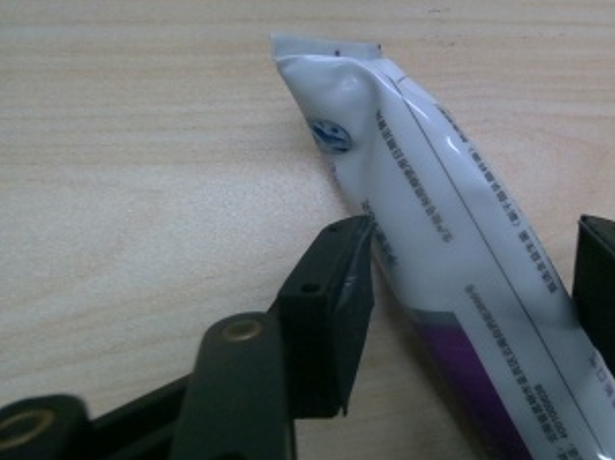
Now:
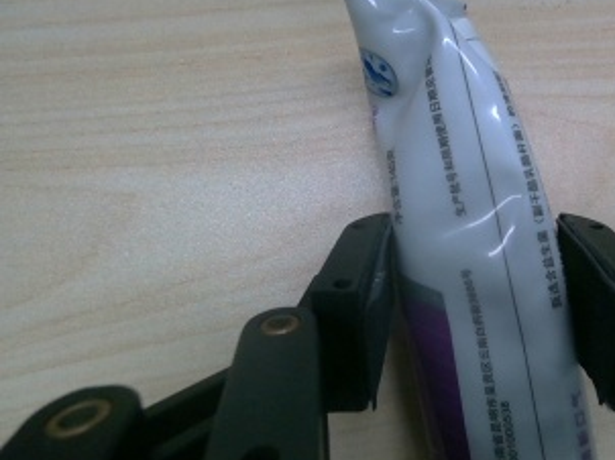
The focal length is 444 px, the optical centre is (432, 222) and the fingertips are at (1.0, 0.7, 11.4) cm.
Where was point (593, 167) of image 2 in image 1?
[584, 179]
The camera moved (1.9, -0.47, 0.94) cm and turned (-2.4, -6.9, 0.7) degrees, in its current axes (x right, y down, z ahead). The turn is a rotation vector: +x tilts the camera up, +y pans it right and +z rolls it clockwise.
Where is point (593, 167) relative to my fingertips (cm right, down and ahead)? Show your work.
Match in image 1: (584, 179)
Lens distortion: small
Without the rotation = (584, 179) rotated by (2.4, 6.9, -0.7) degrees = (647, 155)
Disparity in x = 647 - 593 = 54 px
Pixels from centre = 647 - 432 = 215 px
Depth = (focal length * move right - pixels from centre * move ahead) / disparity = (444 * 1.9 - 215 * 0.94) / 54 = (843.6 - 202.1) / 54 = 641.5 / 54 = 11.9 cm
Right of the camera = (x - centre x) * depth / focal length = (593 - 432) * 11.9 / 444 = 4.3 cm
Down from the camera = (y - centre y) * depth / focal length = (167 - 222) * 11.9 / 444 = -1.5 cm
Offset = (right, down, depth) - fingertips = (4.3, -1.5, 11.9) - (1.0, 0.7, 11.4) = (3.3, -2.2, 0.5) cm
If I closed now, would that point be between the fingertips? no
